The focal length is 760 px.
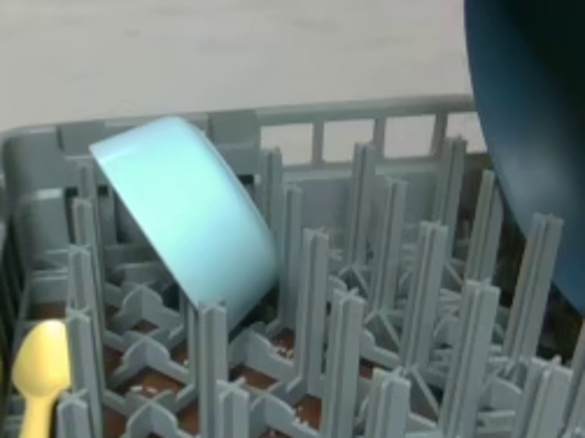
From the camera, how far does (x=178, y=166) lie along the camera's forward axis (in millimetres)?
354

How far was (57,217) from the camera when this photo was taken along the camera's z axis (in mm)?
474

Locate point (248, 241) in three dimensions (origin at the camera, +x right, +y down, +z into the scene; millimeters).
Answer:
(-21, 10, 346)

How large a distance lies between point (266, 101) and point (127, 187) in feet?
0.925

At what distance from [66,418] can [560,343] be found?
0.260m

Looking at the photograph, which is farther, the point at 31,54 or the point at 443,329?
the point at 31,54

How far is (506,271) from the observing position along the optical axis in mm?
438

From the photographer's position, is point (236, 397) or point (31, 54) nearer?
point (236, 397)

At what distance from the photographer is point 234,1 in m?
0.572

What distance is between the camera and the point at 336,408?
324 millimetres

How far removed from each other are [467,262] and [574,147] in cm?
8.0

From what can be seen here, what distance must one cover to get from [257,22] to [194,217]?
11.12 inches

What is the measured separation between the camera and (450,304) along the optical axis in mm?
425

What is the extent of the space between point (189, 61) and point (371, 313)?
0.259 m

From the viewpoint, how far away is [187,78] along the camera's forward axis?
0.585 m

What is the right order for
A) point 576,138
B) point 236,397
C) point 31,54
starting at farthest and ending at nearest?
point 31,54, point 576,138, point 236,397

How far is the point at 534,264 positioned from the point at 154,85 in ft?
1.050

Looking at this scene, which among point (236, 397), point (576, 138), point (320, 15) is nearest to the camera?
point (236, 397)

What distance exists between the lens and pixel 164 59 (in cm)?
57.5

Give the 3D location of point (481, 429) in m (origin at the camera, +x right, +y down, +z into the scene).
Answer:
(0.080, 0.092, 0.343)

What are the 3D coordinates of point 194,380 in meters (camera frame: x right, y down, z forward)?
(-0.048, 0.080, 0.367)

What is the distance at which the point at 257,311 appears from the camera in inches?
16.50

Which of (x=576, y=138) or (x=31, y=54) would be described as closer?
(x=576, y=138)
